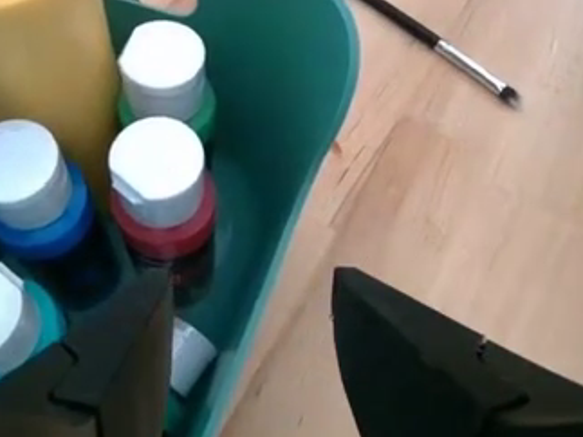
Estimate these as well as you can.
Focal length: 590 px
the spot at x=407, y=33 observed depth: 0.320 m
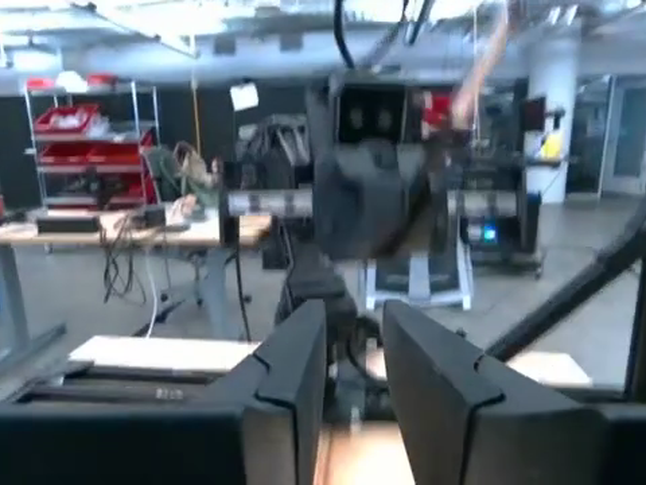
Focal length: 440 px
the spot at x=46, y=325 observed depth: 2.801 m
